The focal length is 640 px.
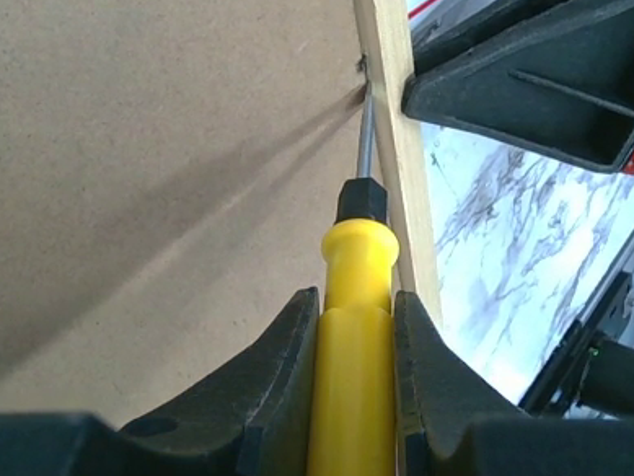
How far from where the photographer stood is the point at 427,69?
0.703ft

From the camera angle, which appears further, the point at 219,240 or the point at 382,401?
the point at 219,240

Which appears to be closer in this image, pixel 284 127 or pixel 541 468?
pixel 541 468

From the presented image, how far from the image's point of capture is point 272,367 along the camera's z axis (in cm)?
9.8

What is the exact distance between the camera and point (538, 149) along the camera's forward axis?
21.9cm

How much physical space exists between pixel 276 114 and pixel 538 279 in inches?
12.30

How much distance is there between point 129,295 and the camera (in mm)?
164

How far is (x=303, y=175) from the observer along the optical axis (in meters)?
0.197

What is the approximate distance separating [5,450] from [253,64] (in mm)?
144

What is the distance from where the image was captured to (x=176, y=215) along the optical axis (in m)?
0.166

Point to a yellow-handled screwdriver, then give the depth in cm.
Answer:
(351, 396), 11.4 cm

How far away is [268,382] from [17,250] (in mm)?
74

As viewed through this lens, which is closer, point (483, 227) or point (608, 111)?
point (608, 111)

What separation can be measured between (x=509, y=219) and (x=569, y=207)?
91mm

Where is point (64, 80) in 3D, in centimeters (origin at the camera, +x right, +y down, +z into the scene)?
(-5.1, -3.2, 13.5)

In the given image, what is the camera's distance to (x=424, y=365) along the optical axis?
0.317 feet

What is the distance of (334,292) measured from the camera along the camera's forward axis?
141 mm

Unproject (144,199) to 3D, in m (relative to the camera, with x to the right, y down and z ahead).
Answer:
(-0.041, -0.009, 0.157)
